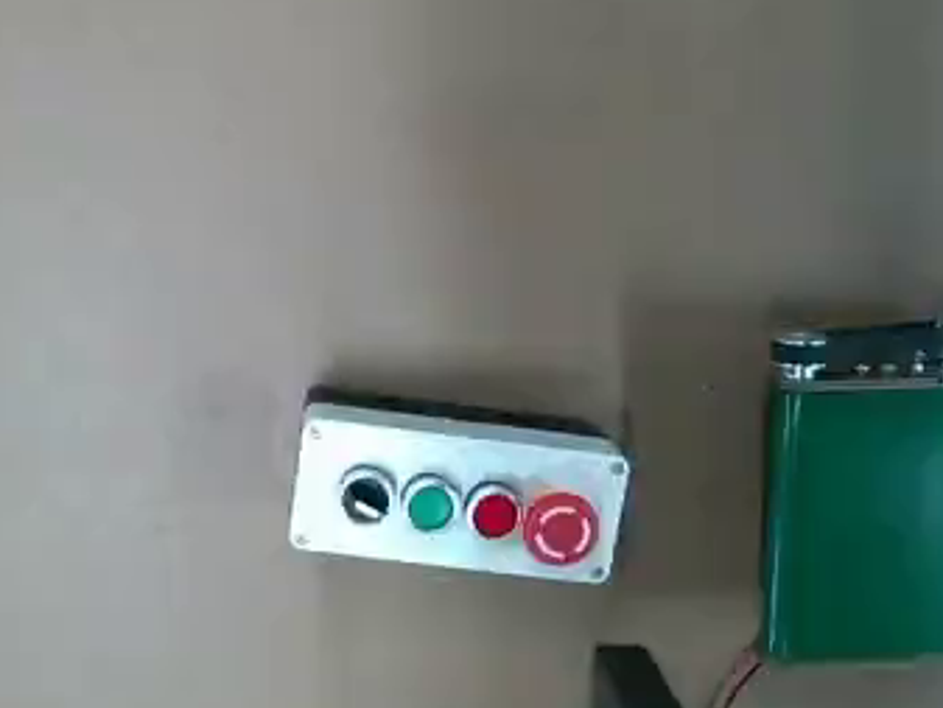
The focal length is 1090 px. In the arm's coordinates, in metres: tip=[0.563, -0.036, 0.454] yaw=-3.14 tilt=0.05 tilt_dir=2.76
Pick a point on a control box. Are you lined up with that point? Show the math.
Control box: at (457, 499)
Going straight down, the gripper lands at: (298, 281)
Error right in the image ≈ 0.081 m
Error up in the image ≈ -0.104 m
Image right, in the arm's axes = (cos(yaw), sin(yaw)) = (cos(-3.14), sin(-3.14)) = (-1.000, -0.002)
Image up, in the arm's axes = (-sin(yaw), cos(yaw)) = (0.002, -1.000)
Move = error right · image right + error up · image up = 0.081 · (-1.000, -0.002) + (-0.104) · (0.002, -1.000) = (-0.081, 0.104) m
Goal = tip + move = (0.563, -0.036) + (-0.081, 0.104) = (0.482, 0.068) m
Distance to move = √((-0.081)² + 0.104²) = 0.132 m
Lined up (within 0.02 m)? 0.132 ≥ 0.02, so no
